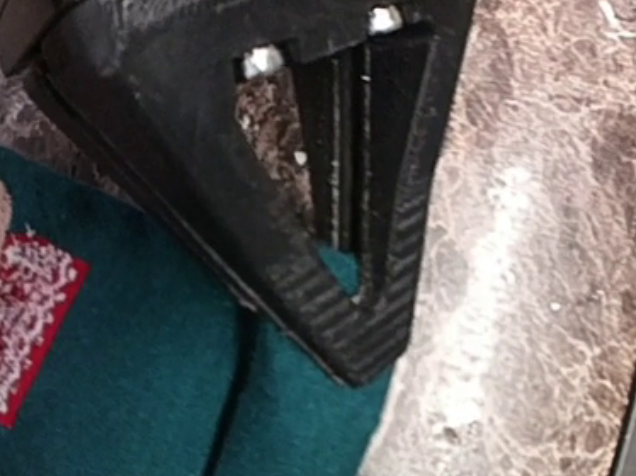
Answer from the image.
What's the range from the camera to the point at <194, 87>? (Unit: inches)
Roughly 2.5 in
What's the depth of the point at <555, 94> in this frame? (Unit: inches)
Roughly 6.0 in
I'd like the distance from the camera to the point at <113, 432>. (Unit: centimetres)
Roughly 11.1 cm
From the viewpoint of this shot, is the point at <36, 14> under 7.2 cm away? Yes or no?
Yes
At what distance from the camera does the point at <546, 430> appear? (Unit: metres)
Roughly 0.126 m
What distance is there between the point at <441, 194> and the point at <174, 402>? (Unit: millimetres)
Roughly 78 mm
